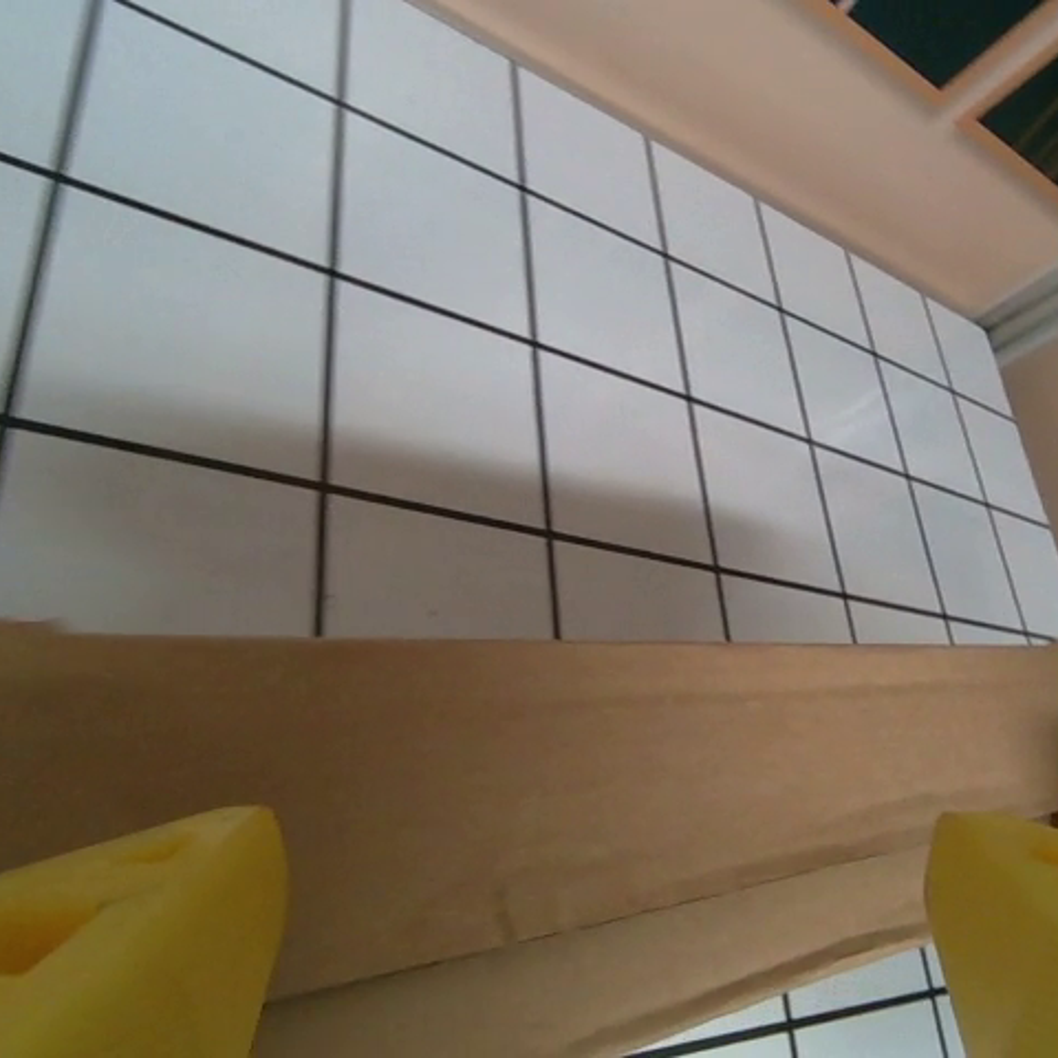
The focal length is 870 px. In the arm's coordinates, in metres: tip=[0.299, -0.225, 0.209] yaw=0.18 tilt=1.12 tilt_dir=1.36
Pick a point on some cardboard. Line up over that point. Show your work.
Cardboard: pixel (472, 794)
Going straight down, the gripper lands at: (405, 898)
Gap right in the image ≈ 0.009 m
Gap up in the image ≈ 0.016 m
Image right, in the arm's axes = (cos(yaw), sin(yaw)) = (cos(0.18), sin(0.18)) = (0.984, 0.179)
Image up, in the arm's axes = (-sin(yaw), cos(yaw)) = (-0.179, 0.984)
Move = gap right × image right + gap up × image up = 0.009 × (0.984, 0.179) + 0.016 × (-0.179, 0.984) = (0.006, 0.017) m
Target = tip + move = (0.299, -0.225) + (0.006, 0.017) = (0.305, -0.208) m
Distance to move = √(0.006² + 0.017²) = 0.018 m
Lined up before moving (within 0.02 m)? 0.018 < 0.02, so yes
